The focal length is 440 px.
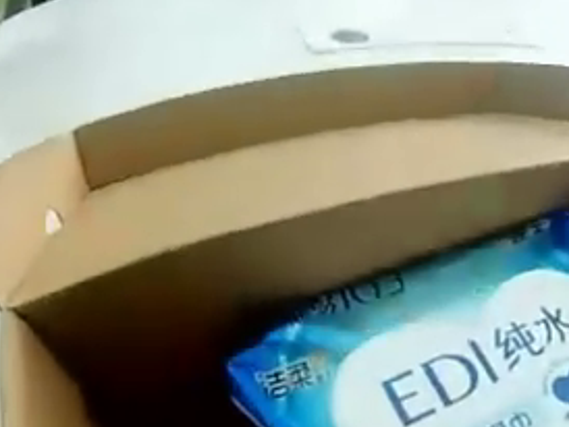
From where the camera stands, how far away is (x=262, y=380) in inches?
5.00

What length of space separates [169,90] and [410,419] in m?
0.338

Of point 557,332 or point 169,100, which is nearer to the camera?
point 557,332

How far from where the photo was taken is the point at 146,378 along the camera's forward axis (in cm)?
14.1

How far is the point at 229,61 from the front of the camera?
40.1 cm

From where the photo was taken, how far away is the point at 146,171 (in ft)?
0.831

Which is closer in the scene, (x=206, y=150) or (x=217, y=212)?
(x=217, y=212)

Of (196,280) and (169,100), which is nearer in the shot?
(196,280)

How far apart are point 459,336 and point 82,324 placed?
11.8 cm

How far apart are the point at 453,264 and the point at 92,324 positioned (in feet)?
0.400

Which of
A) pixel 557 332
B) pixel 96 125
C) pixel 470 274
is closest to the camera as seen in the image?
pixel 557 332

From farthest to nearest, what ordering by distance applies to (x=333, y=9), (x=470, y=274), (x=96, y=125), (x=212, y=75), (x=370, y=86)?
(x=333, y=9) > (x=212, y=75) > (x=370, y=86) > (x=96, y=125) > (x=470, y=274)

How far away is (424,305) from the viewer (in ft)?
0.446

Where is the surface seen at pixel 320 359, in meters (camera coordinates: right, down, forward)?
(0.011, 0.045, 0.129)

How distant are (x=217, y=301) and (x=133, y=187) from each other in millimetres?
114

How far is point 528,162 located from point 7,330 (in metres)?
0.178

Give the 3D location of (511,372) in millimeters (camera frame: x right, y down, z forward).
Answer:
(70, 47, 115)

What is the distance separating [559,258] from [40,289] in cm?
17.9

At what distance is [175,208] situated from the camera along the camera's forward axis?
0.156 metres

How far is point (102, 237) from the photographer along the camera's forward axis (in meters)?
0.144

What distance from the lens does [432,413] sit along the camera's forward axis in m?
0.112

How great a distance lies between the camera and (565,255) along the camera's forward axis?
14.3cm

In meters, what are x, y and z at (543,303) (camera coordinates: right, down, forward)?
(0.088, 0.028, 0.129)
